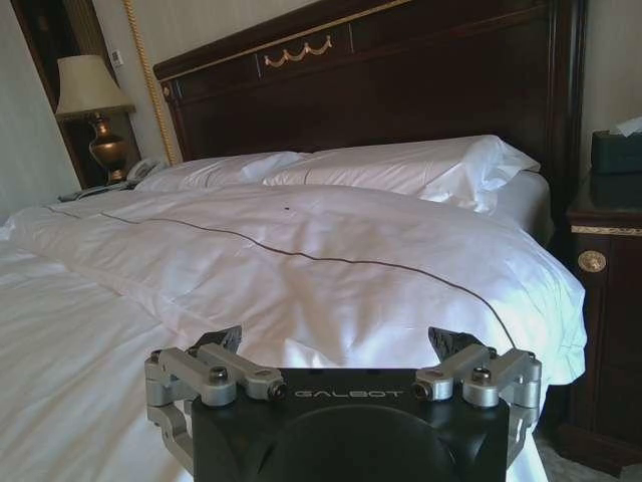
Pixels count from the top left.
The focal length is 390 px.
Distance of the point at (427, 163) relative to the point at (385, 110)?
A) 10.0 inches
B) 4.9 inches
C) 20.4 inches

C

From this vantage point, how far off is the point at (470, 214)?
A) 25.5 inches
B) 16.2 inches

A

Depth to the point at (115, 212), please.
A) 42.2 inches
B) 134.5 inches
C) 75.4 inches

A

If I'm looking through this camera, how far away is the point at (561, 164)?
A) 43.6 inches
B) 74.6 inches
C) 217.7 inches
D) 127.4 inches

A

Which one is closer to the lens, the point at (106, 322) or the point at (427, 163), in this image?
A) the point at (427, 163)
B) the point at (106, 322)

B

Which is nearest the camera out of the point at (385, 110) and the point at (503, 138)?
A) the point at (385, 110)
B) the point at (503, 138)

B

